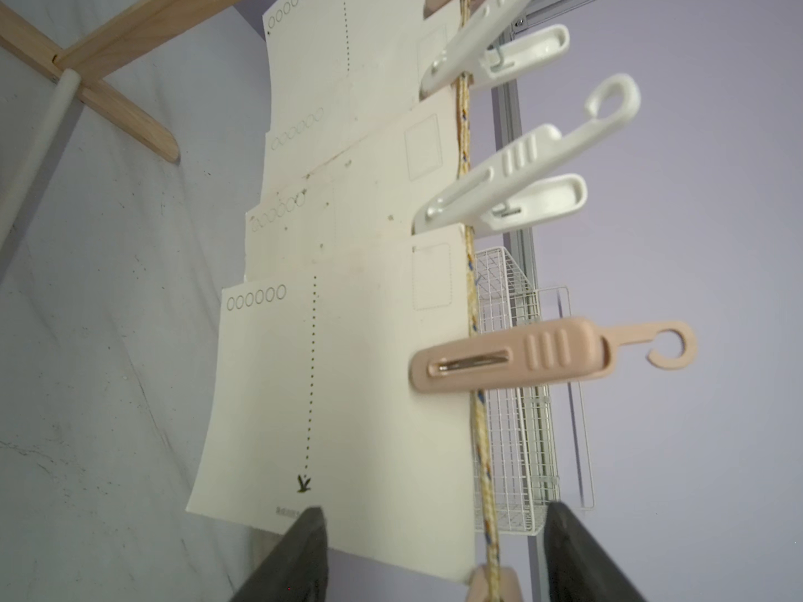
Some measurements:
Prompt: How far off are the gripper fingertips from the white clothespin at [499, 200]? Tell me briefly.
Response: Looks like 3.5 inches.

